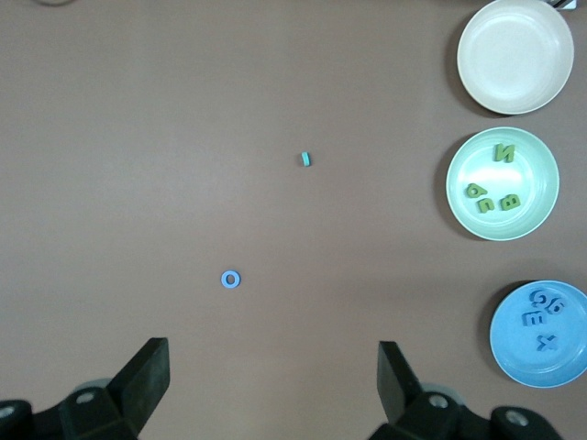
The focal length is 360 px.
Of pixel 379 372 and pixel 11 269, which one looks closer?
pixel 379 372

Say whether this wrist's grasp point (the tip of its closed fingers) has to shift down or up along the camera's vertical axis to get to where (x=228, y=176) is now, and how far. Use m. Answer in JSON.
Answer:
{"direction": "up", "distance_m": 0.148}

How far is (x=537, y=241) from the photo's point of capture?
0.647 metres

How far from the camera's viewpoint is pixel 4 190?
0.643 meters

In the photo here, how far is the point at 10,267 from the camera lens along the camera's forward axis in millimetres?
652

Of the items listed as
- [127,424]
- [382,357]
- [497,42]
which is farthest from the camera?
[497,42]

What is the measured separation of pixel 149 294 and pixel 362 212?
0.419 meters

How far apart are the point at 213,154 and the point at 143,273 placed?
9.99 inches

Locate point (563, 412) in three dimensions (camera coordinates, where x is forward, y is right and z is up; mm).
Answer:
(665, 502, -354)

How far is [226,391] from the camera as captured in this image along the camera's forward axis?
0.665 metres

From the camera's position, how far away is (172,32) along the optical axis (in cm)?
62.6

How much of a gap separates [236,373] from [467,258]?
0.478 m

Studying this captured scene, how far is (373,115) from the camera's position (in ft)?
2.083

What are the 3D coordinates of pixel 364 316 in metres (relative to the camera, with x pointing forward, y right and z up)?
(0.655, 0.126, -0.171)

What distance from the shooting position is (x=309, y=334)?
657 millimetres

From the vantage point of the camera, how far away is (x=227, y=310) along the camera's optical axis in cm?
65.5

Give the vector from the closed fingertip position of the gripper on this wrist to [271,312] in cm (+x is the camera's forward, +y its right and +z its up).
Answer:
(49.1, -3.6, -10.0)

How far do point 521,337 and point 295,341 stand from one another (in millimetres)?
407

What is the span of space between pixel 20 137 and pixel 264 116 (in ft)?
1.455

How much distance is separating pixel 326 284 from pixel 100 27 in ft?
2.007

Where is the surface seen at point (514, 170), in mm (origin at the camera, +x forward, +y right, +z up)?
(633, 391, 97)

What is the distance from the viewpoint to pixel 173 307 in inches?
25.78

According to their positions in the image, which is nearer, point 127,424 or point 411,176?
point 127,424

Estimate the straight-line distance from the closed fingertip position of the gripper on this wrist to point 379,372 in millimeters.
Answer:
48

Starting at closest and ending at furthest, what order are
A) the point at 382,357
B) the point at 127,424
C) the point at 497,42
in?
1. the point at 127,424
2. the point at 382,357
3. the point at 497,42

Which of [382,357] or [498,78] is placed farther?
[498,78]

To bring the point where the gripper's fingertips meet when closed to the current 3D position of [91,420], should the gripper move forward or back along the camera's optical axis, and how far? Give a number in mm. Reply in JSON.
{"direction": "back", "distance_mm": 65}
